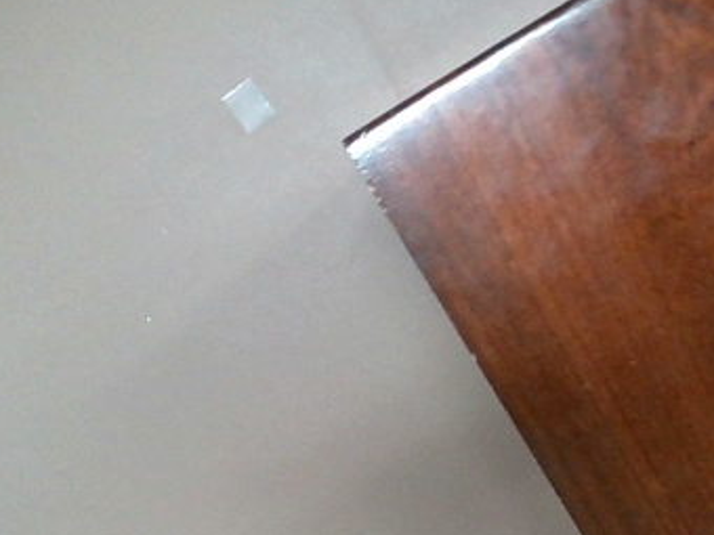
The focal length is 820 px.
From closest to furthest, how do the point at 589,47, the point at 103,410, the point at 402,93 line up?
the point at 589,47
the point at 402,93
the point at 103,410

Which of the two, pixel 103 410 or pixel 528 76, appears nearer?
pixel 528 76

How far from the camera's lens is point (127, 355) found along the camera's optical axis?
60.1cm

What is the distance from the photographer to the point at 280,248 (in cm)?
58.2

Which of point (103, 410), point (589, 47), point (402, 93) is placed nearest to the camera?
point (589, 47)

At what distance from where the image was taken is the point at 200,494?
60.6 centimetres

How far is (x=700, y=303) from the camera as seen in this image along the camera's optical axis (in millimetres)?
353

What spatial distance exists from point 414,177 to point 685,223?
122 mm

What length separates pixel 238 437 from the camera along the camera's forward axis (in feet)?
1.97

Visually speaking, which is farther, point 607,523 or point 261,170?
point 261,170

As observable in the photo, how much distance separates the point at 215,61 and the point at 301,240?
0.437 feet

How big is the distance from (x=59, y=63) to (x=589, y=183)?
15.51 inches

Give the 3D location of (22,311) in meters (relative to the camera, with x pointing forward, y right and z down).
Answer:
(0.606, -0.237, 0.033)

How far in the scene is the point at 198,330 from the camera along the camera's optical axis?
1.948 feet

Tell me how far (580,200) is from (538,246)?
2.7 cm

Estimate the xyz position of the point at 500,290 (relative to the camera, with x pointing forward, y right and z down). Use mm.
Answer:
(362, 65, 10)

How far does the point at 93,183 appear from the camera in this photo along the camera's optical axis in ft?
1.94

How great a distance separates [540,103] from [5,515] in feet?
1.66

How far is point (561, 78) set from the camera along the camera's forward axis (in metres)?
0.35

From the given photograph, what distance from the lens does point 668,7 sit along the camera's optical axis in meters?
0.34

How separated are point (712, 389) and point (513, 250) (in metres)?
0.11

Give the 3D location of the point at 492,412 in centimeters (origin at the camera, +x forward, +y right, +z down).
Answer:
(57.8, 9.8, 10.5)
